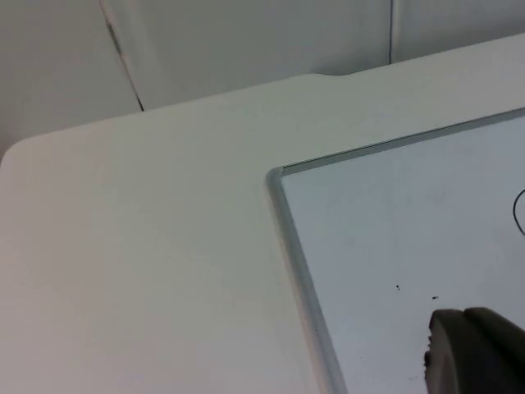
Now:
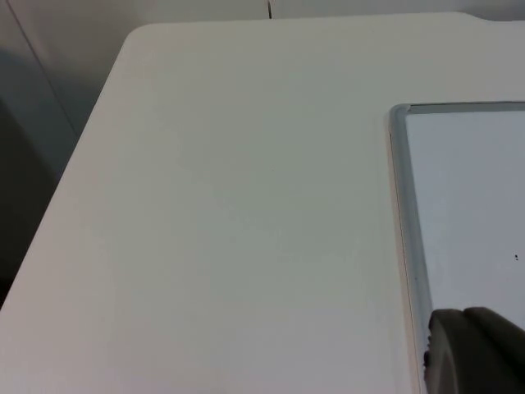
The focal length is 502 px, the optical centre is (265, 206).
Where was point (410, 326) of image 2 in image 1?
[319, 377]
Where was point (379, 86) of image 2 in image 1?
[253, 155]
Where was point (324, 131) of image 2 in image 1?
[210, 208]
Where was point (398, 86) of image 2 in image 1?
[269, 152]
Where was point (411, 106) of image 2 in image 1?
[283, 168]
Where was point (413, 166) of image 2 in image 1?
[295, 223]
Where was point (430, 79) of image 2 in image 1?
[295, 139]
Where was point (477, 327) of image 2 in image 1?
on the gripper
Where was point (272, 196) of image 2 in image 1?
[171, 282]
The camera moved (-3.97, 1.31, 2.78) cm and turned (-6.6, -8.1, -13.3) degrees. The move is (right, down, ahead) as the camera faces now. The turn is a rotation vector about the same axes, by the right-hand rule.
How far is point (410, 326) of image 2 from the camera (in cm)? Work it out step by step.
Same point in image 1: (319, 377)
Lens distortion: small
With the camera's turn undone = (319, 377) rotated by (6.6, 8.1, 13.3) degrees = (355, 333)
Disparity in x = 355 - 410 = -55 px
Pixels from centre = 355 - 265 = 90 px
Depth = (focal length * move right - pixels from centre * move ahead) / disparity = (502 * (-3.97) - 90 * 2.78) / (-55) = (-1992.94 - 250.2) / (-55) = -2243.14 / (-55) = 40.8 cm
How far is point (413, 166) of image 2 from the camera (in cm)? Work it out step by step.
Same point in image 1: (295, 223)
Lens distortion: small
With the camera's turn undone = (295, 223) rotated by (6.6, 8.1, 13.3) degrees = (369, 180)
Disparity in x = 369 - 413 = -44 px
Pixels from centre = 369 - 265 = 104 px
Depth = (focal length * move right - pixels from centre * move ahead) / disparity = (502 * (-3.97) - 104 * 2.78) / (-44) = (-1992.94 - 289.12) / (-44) = -2282.06 / (-44) = 51.9 cm
